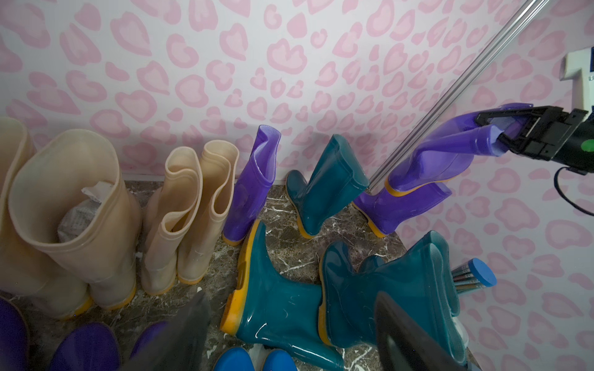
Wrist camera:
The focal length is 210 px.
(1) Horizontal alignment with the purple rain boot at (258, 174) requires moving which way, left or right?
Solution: left
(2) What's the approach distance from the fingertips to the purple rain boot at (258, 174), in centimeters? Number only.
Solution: 25.0
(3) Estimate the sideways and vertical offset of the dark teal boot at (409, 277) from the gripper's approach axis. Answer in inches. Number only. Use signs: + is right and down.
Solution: (8.4, 8.5)
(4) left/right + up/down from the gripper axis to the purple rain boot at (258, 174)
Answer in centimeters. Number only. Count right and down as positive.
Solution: (-5.2, 5.2)
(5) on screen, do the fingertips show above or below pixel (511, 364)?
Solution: above
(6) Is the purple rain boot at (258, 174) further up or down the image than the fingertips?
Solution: up
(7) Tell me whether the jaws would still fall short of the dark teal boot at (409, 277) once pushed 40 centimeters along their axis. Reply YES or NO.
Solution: NO
